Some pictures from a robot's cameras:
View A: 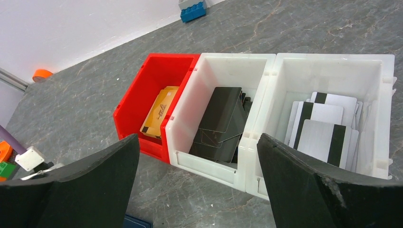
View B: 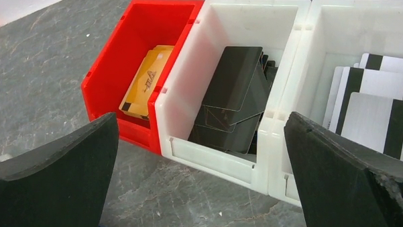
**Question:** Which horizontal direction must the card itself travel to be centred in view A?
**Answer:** Left.

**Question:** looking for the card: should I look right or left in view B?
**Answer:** Right.

